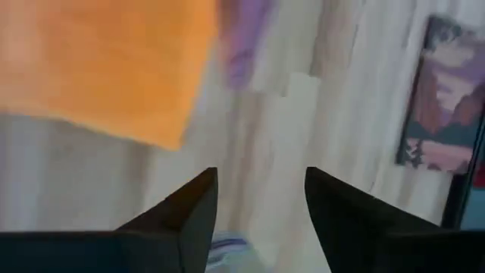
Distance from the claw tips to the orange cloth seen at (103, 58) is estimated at 191 mm.
